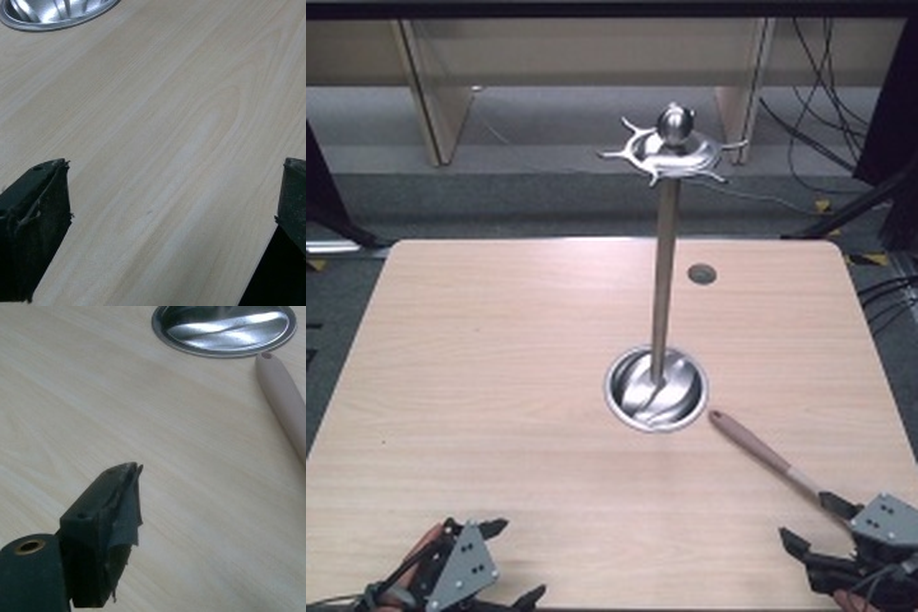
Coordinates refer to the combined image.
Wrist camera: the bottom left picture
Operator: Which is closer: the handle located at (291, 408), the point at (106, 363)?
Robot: the handle located at (291, 408)
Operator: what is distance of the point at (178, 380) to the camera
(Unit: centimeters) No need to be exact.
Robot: ~25 cm
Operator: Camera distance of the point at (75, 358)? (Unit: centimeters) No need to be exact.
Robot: ~29 cm
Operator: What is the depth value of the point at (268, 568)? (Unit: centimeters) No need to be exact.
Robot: ~15 cm
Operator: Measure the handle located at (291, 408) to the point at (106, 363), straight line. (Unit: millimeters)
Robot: ~165 mm
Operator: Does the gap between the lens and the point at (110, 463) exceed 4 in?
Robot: yes
